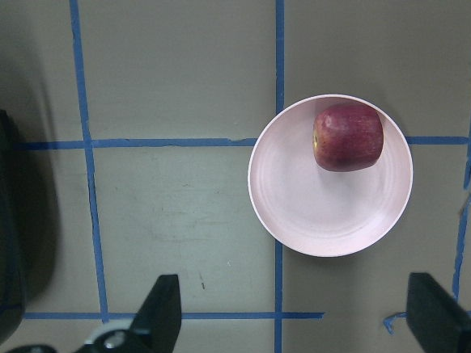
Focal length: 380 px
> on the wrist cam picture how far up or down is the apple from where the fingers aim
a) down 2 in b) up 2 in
b
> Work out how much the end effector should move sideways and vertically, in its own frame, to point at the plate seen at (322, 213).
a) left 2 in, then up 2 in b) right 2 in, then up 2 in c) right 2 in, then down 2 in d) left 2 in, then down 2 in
c
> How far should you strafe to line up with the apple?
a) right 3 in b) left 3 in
a
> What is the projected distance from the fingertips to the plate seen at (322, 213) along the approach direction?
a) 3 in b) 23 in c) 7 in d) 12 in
d
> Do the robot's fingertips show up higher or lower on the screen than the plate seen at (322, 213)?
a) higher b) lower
b
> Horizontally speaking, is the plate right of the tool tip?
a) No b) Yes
b
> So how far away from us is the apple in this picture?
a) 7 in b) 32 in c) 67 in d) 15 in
d
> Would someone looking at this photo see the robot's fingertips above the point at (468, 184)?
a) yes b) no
b
